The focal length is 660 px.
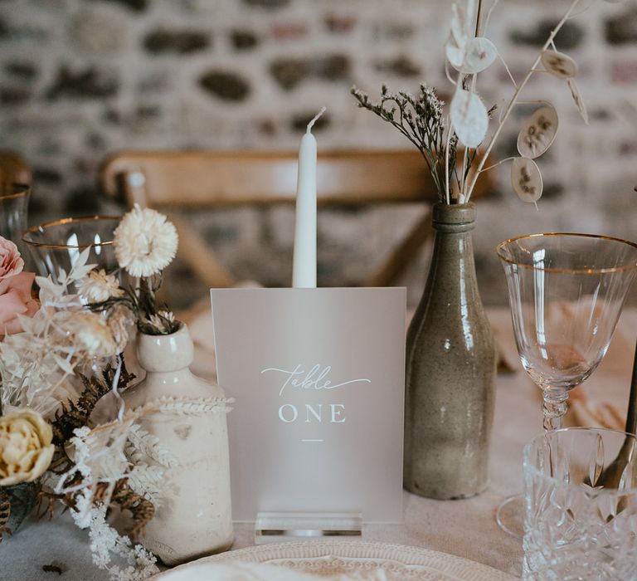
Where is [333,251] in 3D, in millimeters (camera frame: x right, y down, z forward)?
(47, -129, 2152)

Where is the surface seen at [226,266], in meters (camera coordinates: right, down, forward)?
(-0.30, -0.08, 2.15)

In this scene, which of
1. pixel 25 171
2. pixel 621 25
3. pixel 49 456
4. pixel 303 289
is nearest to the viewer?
pixel 49 456

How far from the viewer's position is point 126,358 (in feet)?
2.10

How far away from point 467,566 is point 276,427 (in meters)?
0.21

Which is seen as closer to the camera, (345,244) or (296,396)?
(296,396)

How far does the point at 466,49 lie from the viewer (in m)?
0.53

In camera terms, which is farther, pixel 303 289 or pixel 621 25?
pixel 621 25

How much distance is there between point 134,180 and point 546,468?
101 cm

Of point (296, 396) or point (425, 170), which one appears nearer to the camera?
point (296, 396)

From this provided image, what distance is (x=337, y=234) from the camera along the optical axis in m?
2.14

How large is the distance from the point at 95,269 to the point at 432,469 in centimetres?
39

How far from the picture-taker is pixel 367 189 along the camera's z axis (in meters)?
1.47

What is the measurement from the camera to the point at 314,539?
614mm

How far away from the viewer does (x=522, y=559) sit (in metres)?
0.60

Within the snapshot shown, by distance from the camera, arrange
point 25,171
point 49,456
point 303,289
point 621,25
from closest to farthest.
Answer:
point 49,456, point 303,289, point 25,171, point 621,25

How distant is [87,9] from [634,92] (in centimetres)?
166

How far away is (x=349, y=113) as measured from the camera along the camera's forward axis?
6.63 feet

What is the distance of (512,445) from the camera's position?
779mm

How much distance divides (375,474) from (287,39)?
1.64 metres

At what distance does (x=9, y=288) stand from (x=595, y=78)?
1.90 metres

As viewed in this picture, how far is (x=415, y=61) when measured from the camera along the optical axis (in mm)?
2000

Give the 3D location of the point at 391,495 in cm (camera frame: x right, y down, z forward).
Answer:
(7, 20, 65)
